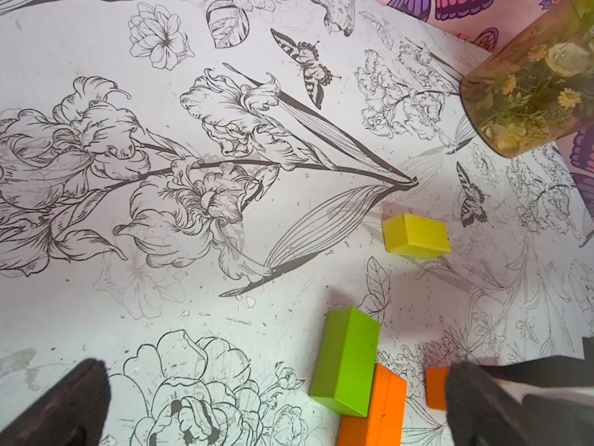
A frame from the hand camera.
Now determine: the green brick @ (x=341, y=383) or the yellow block @ (x=413, y=234), which is farther from the camera?
Answer: The yellow block
Actual length of the yellow block @ (x=413, y=234), please. Give it in centimeters.
Answer: Approx. 6.6 cm
What distance is the orange brick @ (x=370, y=437) from the camera at in centimeters?
Answer: Approx. 23.6 cm
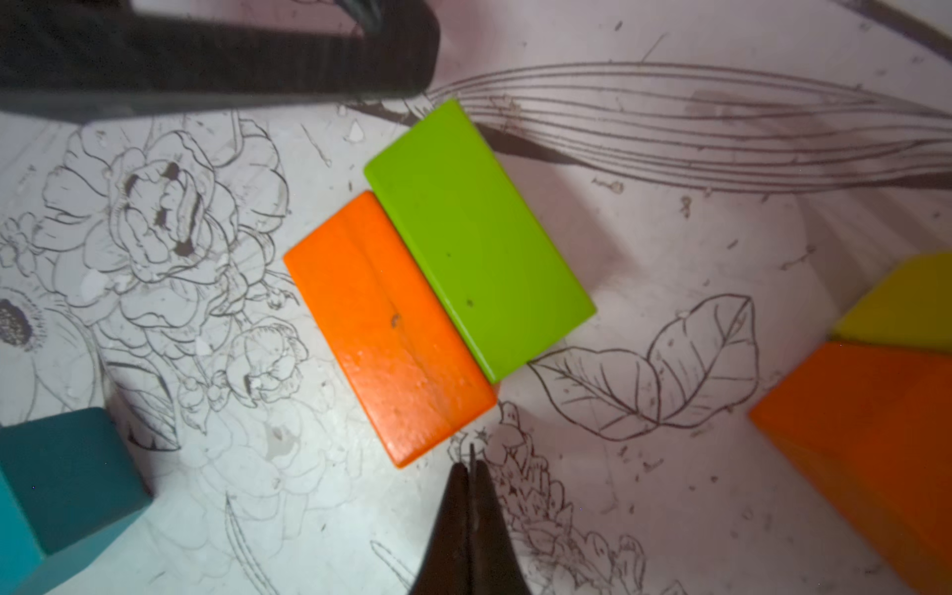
Actual length of the green brick @ (x=510, y=292), please. Give it in centimeters.
Answer: Approx. 6.0 cm
What distance is the green brick @ (x=510, y=292) from the camera at in centimeters?
Answer: Approx. 7.8 cm
